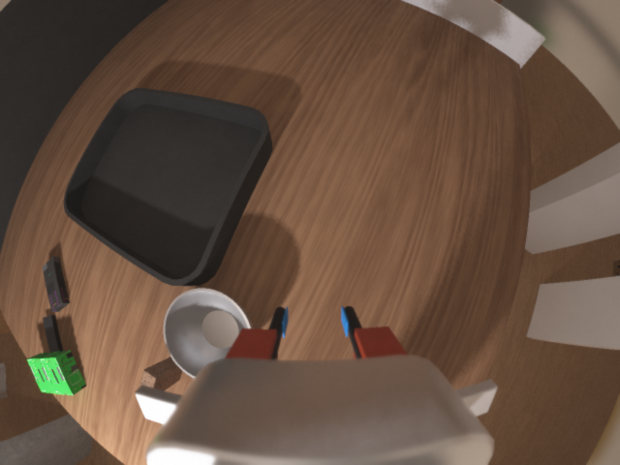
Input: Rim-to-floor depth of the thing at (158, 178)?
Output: 4.2 centimeters.
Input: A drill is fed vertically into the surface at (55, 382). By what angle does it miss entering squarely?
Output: 10°.
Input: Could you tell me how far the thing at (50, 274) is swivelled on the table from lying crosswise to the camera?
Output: 61°.
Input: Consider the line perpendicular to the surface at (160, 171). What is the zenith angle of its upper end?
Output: 0°.
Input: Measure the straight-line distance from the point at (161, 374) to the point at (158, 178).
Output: 28.2 centimeters.
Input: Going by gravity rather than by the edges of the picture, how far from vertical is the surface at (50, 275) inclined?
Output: 88°.
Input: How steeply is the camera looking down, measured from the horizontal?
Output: 78°.
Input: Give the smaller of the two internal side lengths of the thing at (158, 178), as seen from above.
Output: 24.6 centimeters.
